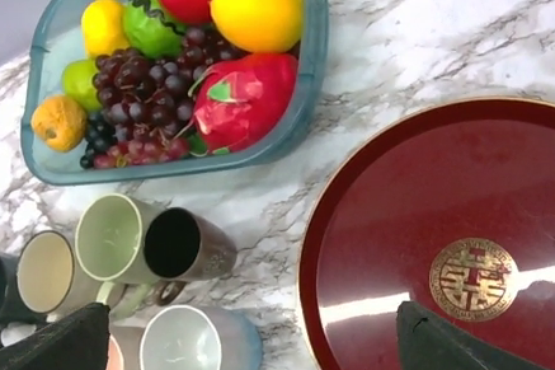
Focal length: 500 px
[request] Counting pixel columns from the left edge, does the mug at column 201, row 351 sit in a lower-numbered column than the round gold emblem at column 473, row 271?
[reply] yes
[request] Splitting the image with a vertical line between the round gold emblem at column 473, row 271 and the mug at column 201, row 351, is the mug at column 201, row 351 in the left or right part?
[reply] left
